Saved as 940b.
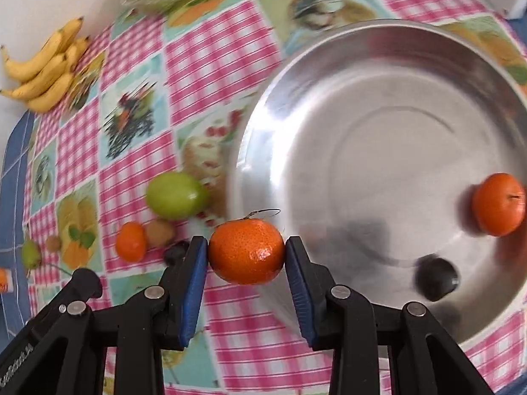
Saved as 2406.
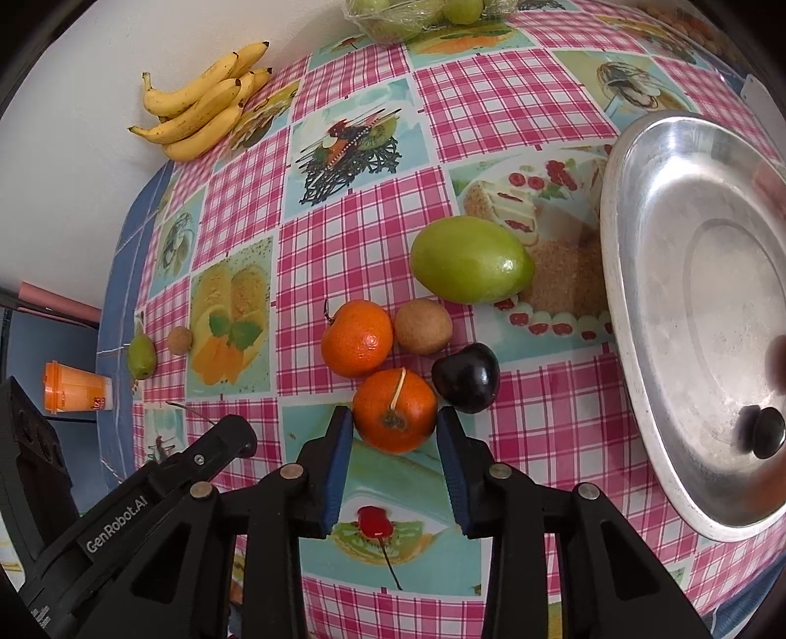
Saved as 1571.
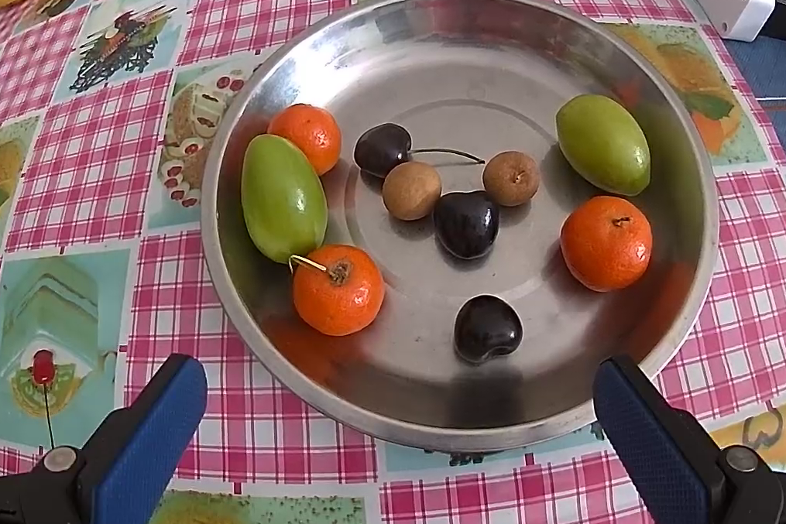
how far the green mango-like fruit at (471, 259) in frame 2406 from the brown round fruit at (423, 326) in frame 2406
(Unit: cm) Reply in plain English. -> Approximately 3.5cm.
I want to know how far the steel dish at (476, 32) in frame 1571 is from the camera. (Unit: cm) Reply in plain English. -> Depth: 26.1cm.
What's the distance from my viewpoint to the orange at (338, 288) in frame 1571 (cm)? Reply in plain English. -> That's 18.4cm.
